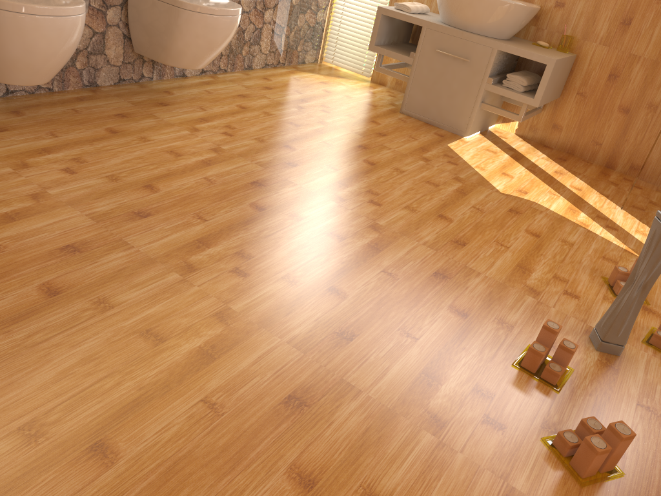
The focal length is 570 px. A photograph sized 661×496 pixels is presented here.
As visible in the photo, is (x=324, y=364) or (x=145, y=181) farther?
(x=145, y=181)

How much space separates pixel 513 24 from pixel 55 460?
3.15 m

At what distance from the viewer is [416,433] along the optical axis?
1321 millimetres

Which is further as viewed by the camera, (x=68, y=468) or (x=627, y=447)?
(x=627, y=447)

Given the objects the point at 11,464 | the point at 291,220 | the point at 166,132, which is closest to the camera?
the point at 11,464

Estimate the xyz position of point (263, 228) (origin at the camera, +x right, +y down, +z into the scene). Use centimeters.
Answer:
(-23, -7, 201)

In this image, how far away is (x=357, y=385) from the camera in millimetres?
1418

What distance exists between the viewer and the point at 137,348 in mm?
1374

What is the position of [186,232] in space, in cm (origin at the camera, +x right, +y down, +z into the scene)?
(-47, -5, 188)

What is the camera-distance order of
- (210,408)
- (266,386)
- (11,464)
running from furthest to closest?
(266,386) → (210,408) → (11,464)

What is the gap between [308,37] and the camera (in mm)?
4163

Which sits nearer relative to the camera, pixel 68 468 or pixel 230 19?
pixel 68 468

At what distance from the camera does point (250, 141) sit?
2.70 meters

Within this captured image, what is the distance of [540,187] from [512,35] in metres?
1.01

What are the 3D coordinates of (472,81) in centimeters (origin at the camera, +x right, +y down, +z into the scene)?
(83, -98, 335)

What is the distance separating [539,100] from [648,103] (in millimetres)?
700

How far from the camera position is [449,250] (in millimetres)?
2151

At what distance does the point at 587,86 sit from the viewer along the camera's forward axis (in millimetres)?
3474

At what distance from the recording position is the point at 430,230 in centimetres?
227

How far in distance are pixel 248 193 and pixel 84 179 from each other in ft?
1.94

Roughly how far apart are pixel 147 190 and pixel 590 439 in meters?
1.61

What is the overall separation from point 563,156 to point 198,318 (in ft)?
9.31

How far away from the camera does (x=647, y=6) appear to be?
318 centimetres
